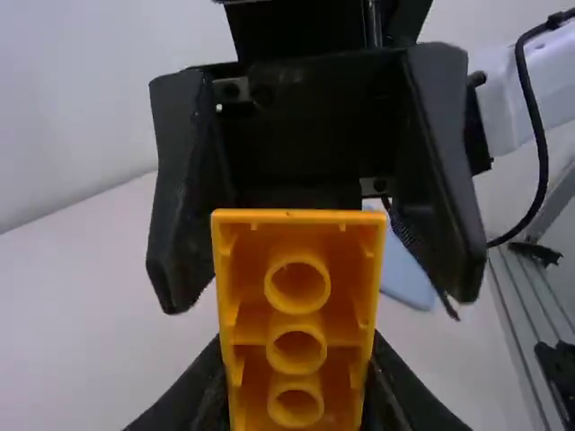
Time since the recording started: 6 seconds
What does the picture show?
A black robot gripper is next to an orange toy block with three round tubes inside, above a pale surface, with dark gripper fingers at the bottom edge.
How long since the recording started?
It has been 6 seconds since the recording started.
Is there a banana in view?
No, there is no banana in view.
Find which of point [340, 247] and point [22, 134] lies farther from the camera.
point [22, 134]
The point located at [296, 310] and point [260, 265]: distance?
0.5 inches
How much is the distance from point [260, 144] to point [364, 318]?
3.2 inches
